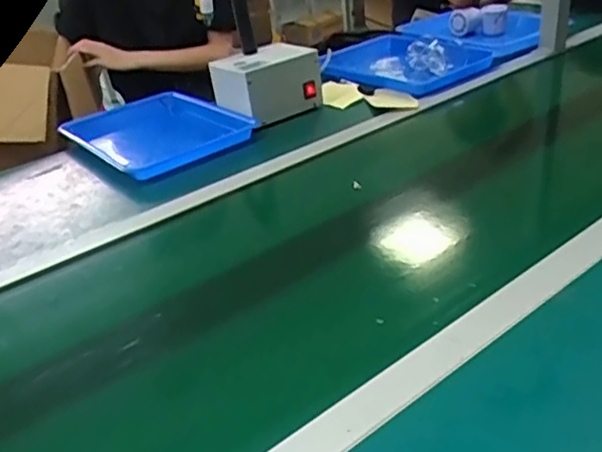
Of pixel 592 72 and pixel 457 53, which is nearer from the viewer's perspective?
pixel 457 53

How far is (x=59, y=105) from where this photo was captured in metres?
1.21

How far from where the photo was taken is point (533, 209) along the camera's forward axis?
66.47 inches

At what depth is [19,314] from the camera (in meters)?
0.63

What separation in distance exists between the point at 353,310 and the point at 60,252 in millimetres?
377

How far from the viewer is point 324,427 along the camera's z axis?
47.7 cm

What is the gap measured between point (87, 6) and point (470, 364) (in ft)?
3.98

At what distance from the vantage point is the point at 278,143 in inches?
40.12

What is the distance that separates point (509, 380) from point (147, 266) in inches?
16.17

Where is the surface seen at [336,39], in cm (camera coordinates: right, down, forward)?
(8.2, -43.0, 139.1)

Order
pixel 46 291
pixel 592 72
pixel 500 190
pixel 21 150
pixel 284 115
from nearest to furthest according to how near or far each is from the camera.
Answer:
pixel 46 291, pixel 284 115, pixel 21 150, pixel 592 72, pixel 500 190

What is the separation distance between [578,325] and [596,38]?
950mm

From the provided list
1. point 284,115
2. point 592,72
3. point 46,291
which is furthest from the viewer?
point 592,72

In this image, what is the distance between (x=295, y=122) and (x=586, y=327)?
2.080 ft

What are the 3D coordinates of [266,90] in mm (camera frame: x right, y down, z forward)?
(-56, -225, 1002)

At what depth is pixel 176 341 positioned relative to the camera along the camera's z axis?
59.7 centimetres

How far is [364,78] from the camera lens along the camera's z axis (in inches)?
47.16

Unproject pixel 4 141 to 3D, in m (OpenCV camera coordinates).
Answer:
(-0.557, -0.158, 1.137)

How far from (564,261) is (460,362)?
222 millimetres

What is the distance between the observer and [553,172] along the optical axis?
1.57m

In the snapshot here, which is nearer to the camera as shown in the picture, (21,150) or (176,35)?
(21,150)

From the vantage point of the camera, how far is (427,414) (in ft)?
1.58

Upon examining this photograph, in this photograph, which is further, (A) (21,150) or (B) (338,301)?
(A) (21,150)
